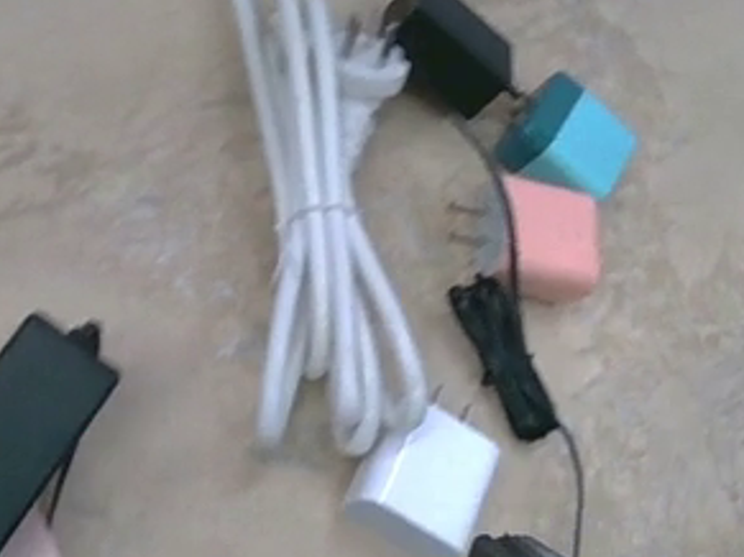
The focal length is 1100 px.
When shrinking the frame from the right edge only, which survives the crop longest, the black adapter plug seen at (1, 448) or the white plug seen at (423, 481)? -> the black adapter plug
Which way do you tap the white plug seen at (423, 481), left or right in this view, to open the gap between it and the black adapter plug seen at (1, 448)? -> right
